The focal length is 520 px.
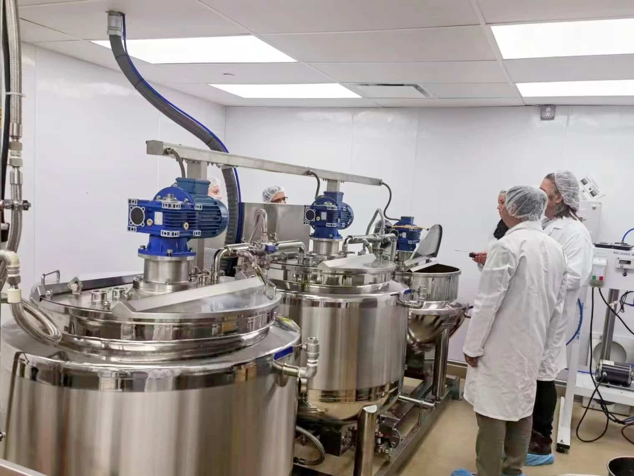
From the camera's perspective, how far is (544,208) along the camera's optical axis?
2442mm

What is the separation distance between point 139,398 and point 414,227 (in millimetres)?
2362

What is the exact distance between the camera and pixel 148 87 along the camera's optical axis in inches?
75.3

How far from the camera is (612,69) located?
2.64 metres

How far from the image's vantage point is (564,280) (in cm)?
249

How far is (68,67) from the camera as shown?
3293 millimetres

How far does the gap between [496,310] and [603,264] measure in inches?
44.9

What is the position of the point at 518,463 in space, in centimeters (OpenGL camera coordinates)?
(96, -107, -247)

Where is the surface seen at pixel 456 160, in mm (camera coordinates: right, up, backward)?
(1101, 610, -4124)

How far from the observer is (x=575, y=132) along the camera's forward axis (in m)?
3.75

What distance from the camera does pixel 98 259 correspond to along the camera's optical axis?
3.64 metres

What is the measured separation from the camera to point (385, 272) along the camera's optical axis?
7.76 ft

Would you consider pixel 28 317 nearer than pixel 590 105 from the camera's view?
Yes

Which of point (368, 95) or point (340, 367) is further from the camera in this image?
point (368, 95)

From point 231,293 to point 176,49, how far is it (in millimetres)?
1989

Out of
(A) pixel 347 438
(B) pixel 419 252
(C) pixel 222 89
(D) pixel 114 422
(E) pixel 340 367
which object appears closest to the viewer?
(D) pixel 114 422

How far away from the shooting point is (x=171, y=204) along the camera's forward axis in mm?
1326

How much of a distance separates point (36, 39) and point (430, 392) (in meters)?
3.12

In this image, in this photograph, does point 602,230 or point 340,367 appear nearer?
point 340,367

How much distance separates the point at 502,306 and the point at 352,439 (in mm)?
994

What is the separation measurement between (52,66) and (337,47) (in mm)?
1794

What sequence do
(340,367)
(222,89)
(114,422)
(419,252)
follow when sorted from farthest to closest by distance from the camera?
(222,89), (419,252), (340,367), (114,422)

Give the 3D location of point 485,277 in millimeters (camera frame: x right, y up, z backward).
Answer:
(733, -172, -2273)
